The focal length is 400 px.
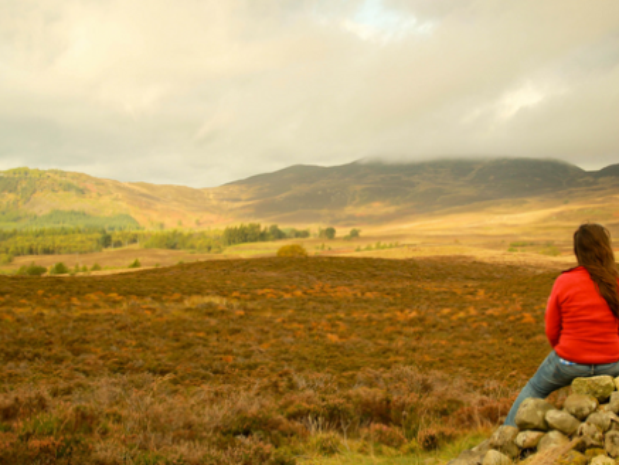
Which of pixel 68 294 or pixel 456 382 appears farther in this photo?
pixel 68 294

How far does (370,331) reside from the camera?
17892mm

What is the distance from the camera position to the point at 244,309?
21.8 meters

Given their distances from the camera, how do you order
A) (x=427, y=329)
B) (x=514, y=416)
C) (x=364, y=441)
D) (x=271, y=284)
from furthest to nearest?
(x=271, y=284), (x=427, y=329), (x=364, y=441), (x=514, y=416)

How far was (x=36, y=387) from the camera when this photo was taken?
834 cm

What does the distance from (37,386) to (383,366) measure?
874 centimetres

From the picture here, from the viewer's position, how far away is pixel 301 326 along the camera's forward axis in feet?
59.1

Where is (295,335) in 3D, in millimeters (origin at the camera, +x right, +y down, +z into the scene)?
(-553, 4210, 16414)

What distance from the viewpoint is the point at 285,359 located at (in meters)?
12.8

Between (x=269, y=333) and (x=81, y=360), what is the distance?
7041 mm

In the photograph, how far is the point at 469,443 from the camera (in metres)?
5.69

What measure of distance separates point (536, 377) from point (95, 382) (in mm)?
8912

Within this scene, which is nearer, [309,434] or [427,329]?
[309,434]

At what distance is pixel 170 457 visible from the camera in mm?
4518

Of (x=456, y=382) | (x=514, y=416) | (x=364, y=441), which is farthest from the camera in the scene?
(x=456, y=382)

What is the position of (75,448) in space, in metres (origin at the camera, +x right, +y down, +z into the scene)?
(-2.60, 2.42, 4.59)

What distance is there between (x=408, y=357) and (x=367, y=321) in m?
7.14

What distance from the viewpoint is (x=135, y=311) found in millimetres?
18561

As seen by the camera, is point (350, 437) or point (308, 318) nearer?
point (350, 437)

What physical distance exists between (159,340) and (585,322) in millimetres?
13256

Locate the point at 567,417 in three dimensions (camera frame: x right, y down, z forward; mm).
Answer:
(2589, 1861, 3968)

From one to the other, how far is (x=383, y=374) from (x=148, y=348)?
771cm

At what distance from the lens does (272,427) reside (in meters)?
6.41
